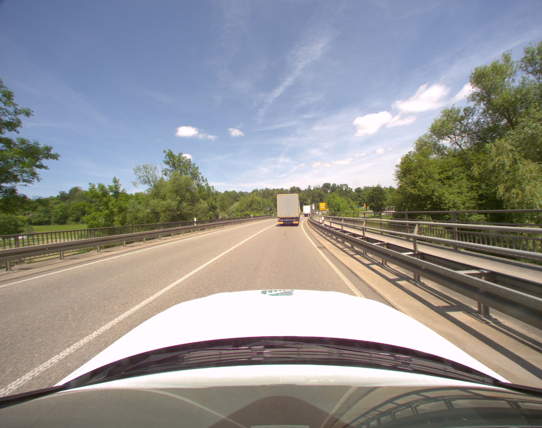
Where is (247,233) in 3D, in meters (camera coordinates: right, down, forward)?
(-2.12, 1.62, 15.79)

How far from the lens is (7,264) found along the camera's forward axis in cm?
624

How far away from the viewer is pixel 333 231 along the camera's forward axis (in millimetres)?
9524

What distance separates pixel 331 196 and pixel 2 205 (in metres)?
54.3

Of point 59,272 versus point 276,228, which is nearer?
point 59,272

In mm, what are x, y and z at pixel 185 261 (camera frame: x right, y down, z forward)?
(-2970, 1592, 6764)

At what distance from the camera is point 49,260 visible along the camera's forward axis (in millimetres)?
7275

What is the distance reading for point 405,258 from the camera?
3726 mm

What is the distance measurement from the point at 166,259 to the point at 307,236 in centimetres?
855

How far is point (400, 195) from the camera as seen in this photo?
58.1 ft

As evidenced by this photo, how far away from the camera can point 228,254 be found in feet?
25.8

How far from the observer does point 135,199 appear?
2865 cm

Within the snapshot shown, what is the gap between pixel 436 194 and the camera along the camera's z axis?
13.7 m

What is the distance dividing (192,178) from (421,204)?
2728 centimetres

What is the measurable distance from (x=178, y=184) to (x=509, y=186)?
26703 mm

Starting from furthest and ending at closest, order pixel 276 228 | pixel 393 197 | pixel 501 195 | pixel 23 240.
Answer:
pixel 276 228 > pixel 393 197 > pixel 501 195 > pixel 23 240

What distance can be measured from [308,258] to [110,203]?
22.5 m

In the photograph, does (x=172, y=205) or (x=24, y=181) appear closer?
(x=24, y=181)

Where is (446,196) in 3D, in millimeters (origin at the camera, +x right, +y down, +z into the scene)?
(9682, -920, 11434)

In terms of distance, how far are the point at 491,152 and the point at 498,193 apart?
216 centimetres

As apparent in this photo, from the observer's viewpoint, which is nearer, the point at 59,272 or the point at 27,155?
the point at 59,272

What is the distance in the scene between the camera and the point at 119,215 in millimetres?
22613

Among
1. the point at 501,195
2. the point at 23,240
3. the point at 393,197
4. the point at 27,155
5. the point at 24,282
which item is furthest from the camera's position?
the point at 393,197
